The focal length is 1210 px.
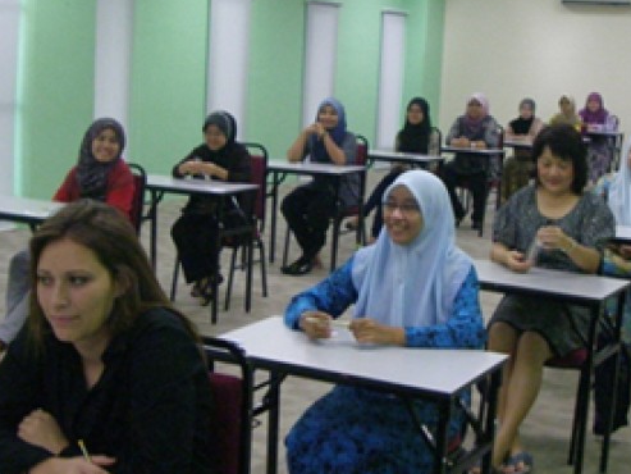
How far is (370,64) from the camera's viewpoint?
14683 mm

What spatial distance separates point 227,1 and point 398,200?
8.84 metres

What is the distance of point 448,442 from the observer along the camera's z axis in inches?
116

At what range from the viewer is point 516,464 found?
159 inches

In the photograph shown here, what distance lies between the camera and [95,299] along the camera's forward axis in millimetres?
2052

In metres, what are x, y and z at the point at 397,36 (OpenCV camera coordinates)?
(1.04, -2.55, 15.37)

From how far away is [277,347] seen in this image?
2.89 meters

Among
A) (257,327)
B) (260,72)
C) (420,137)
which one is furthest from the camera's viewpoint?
(260,72)

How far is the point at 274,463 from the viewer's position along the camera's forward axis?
3169 millimetres

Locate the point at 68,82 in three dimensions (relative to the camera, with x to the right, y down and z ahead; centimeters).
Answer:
(-188, -118, 929)

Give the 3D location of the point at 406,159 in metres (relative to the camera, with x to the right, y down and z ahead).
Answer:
(0.66, -0.57, 8.80)

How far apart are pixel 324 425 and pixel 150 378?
100 cm

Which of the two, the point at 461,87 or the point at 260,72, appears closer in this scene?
the point at 260,72

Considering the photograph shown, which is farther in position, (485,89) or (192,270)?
(485,89)

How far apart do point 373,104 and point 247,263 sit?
336 inches

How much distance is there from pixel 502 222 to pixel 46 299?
8.73ft

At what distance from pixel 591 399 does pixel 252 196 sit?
7.84ft

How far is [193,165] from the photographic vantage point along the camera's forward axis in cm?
664

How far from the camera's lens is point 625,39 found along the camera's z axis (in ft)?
50.5

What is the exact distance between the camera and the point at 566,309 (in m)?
3.94

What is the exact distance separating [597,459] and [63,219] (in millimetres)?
2856

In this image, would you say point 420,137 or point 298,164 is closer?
point 298,164

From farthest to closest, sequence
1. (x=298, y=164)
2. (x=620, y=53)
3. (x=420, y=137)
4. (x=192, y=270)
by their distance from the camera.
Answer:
1. (x=620, y=53)
2. (x=420, y=137)
3. (x=298, y=164)
4. (x=192, y=270)
